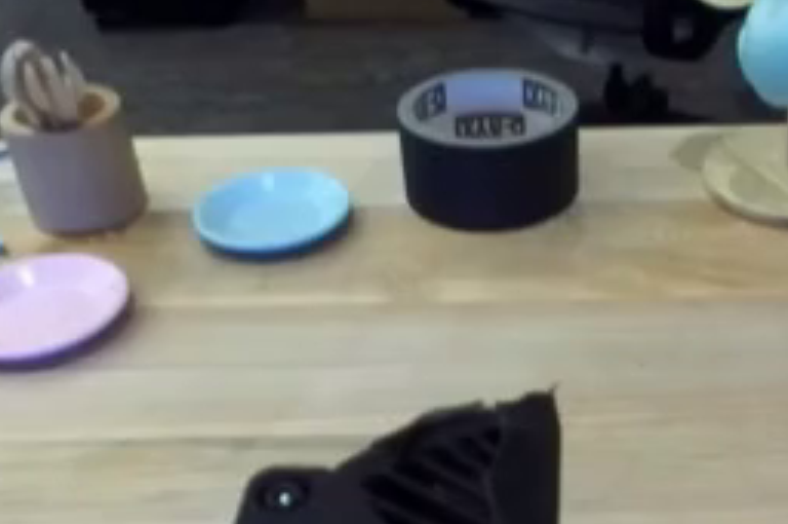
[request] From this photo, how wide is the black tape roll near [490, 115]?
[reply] 8.9 cm
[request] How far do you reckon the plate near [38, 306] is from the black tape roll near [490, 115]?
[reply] 23.9 cm
